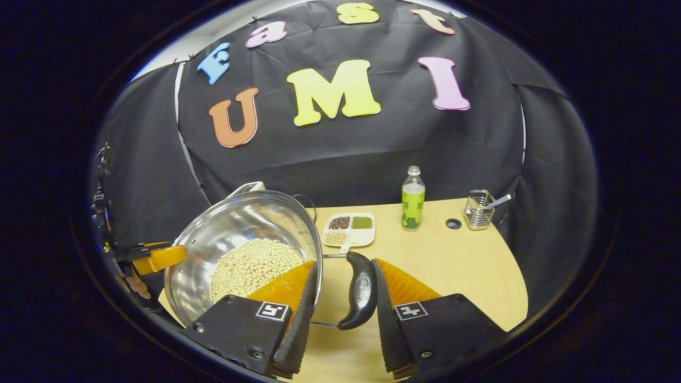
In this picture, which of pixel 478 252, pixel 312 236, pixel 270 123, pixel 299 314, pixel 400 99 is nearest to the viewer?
pixel 299 314

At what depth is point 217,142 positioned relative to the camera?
2.205 ft

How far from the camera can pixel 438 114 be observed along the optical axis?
521 millimetres

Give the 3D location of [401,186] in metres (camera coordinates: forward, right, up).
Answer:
(0.710, 0.259, 0.046)

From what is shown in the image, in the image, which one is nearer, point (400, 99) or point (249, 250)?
point (249, 250)

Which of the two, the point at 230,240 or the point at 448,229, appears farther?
the point at 448,229

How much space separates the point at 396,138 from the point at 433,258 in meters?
0.511

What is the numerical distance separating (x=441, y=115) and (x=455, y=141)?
134 mm

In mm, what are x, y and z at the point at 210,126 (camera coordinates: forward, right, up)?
(627, -696, 418)

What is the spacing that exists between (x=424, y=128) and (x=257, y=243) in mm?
688

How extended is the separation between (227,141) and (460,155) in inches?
42.68

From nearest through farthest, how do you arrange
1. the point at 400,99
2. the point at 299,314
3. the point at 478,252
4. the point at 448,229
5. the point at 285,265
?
the point at 299,314 < the point at 285,265 < the point at 478,252 < the point at 448,229 < the point at 400,99

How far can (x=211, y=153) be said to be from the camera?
2.319 ft

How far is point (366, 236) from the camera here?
487 millimetres

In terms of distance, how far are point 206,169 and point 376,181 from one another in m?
0.949

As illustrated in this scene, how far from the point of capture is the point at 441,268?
1.085ft

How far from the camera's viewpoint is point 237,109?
595 millimetres

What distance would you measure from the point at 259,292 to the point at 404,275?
0.331 ft

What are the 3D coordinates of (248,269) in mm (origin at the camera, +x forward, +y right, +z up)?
(195, -133, -119)

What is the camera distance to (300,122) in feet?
2.152

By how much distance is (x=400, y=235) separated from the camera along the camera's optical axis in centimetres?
47.5

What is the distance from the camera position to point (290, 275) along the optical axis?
0.112 meters

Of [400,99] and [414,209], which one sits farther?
[400,99]
